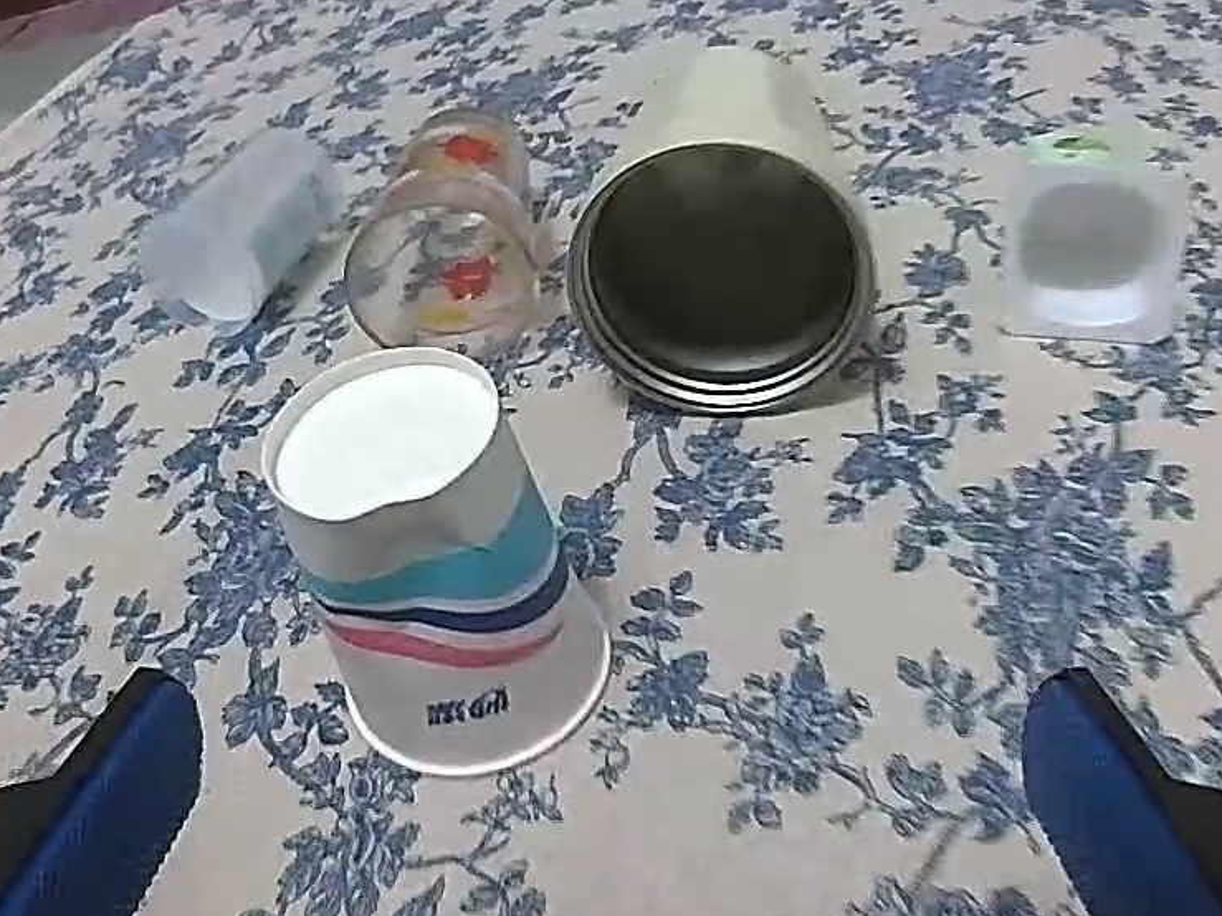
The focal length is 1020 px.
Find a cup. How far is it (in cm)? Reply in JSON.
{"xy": [465, 639], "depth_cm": 21.4}
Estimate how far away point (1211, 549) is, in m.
0.252
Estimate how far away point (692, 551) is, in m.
0.284
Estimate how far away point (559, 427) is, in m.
0.331
